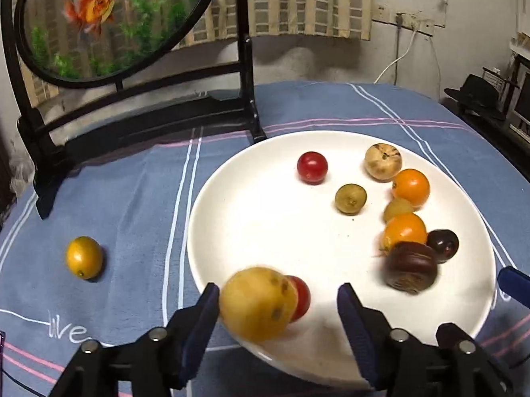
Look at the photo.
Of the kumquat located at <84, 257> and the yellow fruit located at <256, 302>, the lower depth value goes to the yellow fruit.
